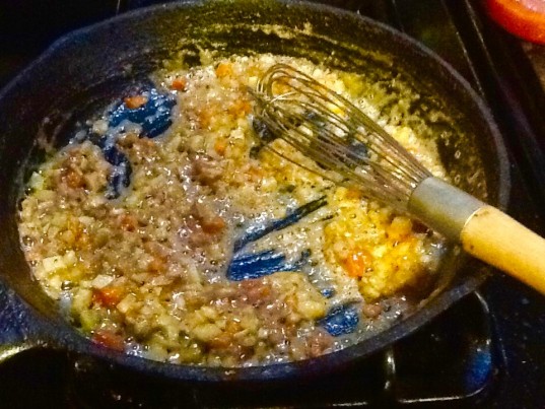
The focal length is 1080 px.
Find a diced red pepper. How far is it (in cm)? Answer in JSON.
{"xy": [109, 339], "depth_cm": 53.5}
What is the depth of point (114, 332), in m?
0.541
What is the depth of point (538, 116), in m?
0.637
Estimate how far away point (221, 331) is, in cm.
52.9
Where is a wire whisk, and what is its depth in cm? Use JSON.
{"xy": [337, 135], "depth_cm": 62.1}
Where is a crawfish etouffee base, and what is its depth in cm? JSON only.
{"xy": [217, 228], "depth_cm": 58.3}
